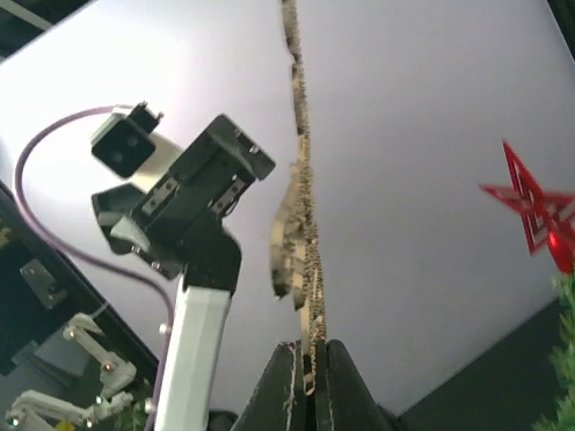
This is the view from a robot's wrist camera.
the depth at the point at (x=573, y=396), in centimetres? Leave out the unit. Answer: 30
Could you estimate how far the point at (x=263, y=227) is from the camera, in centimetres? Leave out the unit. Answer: 84
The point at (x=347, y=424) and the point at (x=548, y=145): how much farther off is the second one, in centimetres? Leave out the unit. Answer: 84
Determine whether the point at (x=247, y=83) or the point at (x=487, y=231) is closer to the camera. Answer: point at (x=247, y=83)
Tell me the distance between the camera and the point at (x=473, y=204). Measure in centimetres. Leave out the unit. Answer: 90
